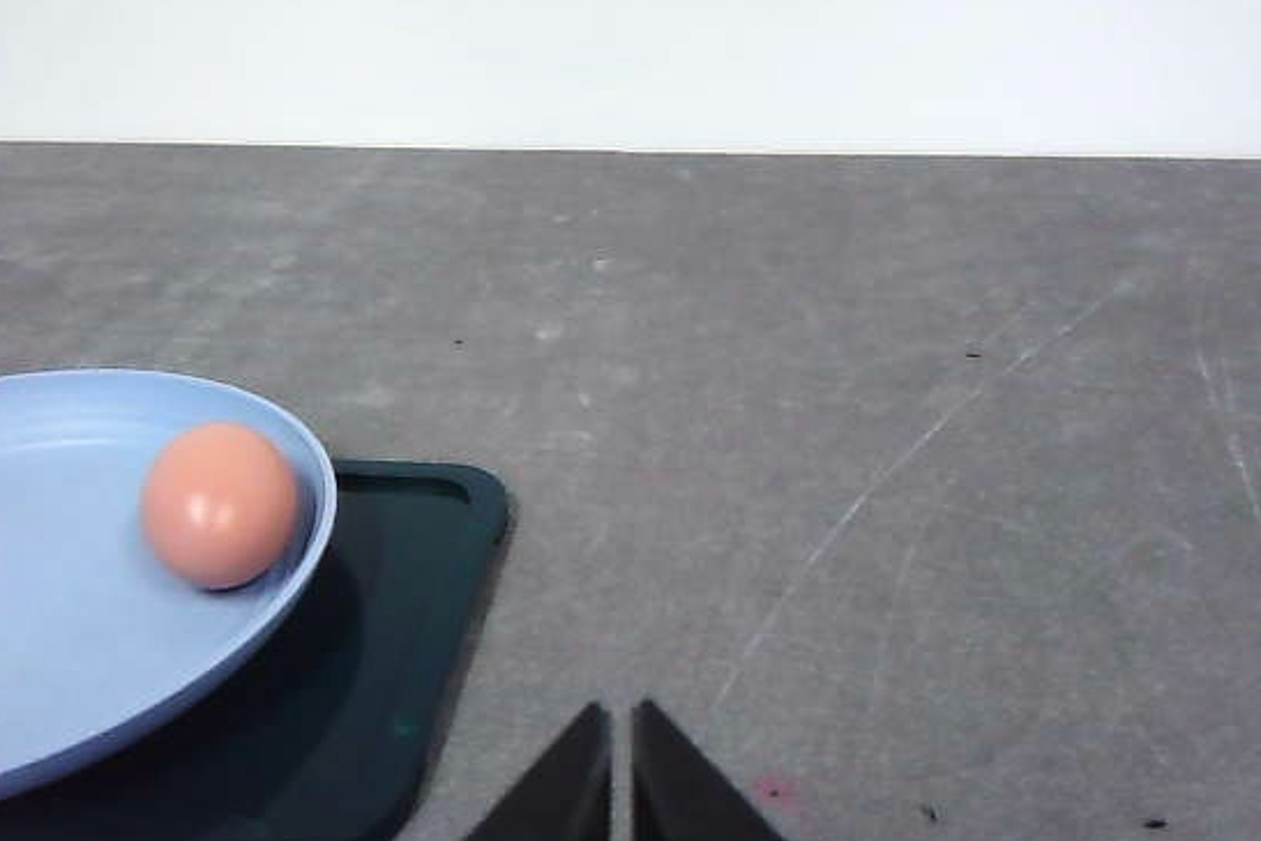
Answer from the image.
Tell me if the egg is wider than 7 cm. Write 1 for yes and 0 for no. 0
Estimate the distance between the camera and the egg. approx. 29.3 cm
